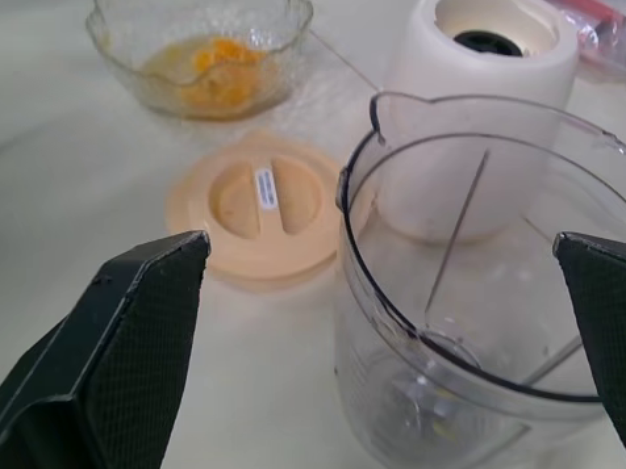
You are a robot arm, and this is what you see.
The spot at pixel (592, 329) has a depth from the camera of 87 mm.
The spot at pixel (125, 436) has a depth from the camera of 67 mm.
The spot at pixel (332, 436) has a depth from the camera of 293 mm.
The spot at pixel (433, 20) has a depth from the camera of 317 mm.
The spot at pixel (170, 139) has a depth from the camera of 429 mm.
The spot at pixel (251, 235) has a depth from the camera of 357 mm.
